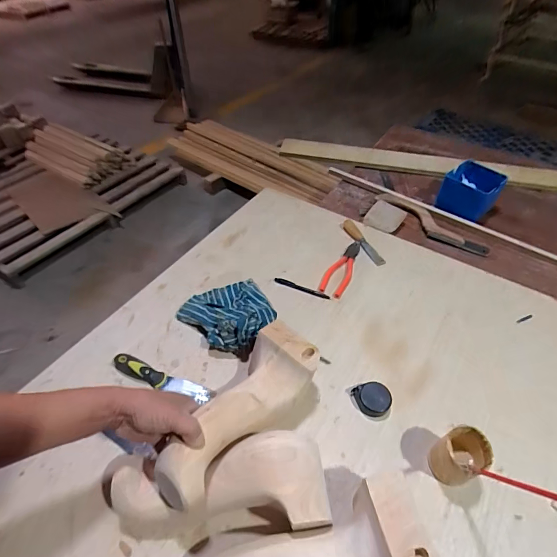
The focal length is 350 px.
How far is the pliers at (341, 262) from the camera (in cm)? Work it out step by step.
Edge pixels: (355, 241), (324, 292)
Actual size parallel to the image plane ≈ 14.3 cm
Size in pixels = √((355 - 324)² + (292 - 241)²) = 60 px
Depth = focal length × actual size / size in pixels = 350 × 14.3 / 60 = 83.4 cm
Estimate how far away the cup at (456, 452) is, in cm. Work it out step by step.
Edge pixels: (431, 472), (486, 437)
Actual size parallel to the image plane ≈ 9.8 cm
Size in pixels = √((486 - 431)² + (472 - 437)²) = 65 px
Depth = focal length × actual size / size in pixels = 350 × 9.8 / 65 = 52.8 cm
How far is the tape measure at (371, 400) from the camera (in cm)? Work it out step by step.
Edge pixels: (351, 397), (392, 397)
Actual size parallel to the image plane ≈ 7.3 cm
Size in pixels = 392 - 351 = 41 px
Depth = focal length × actual size / size in pixels = 350 × 7.3 / 41 = 62.3 cm
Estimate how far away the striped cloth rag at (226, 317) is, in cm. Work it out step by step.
Edge pixels: (188, 299), (248, 354)
Actual size parallel to the image plane ≈ 16.9 cm
Size in pixels = √((248 - 188)² + (354 - 299)²) = 81 px
Depth = focal length × actual size / size in pixels = 350 × 16.9 / 81 = 73.0 cm
